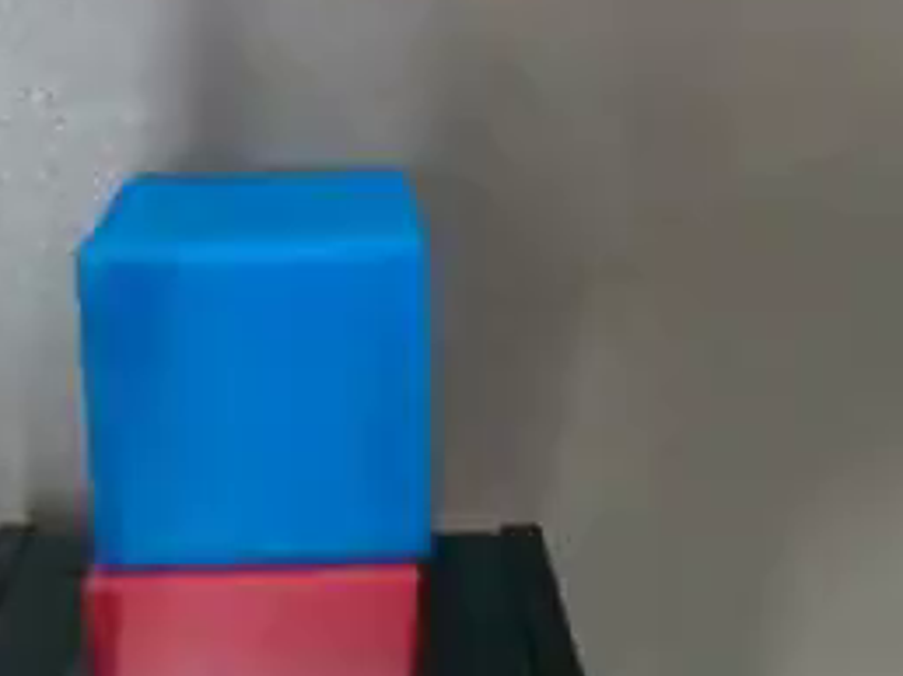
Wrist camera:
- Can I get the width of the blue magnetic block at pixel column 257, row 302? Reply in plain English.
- I'd say 33 mm.
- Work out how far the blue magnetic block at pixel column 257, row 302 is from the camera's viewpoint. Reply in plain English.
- About 132 mm.
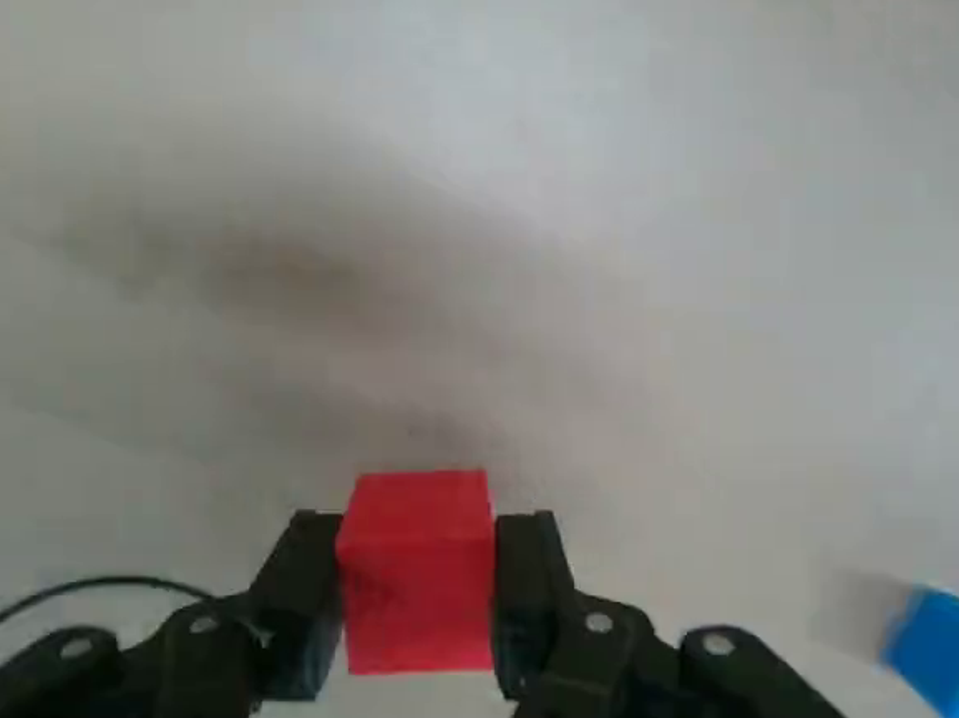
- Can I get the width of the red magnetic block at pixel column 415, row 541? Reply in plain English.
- I'd say 29 mm.
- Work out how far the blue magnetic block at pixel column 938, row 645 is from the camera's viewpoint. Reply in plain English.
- About 239 mm.
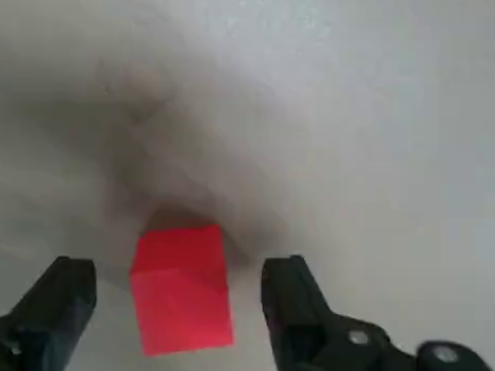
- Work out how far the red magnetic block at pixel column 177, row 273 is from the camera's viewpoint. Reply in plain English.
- About 142 mm.
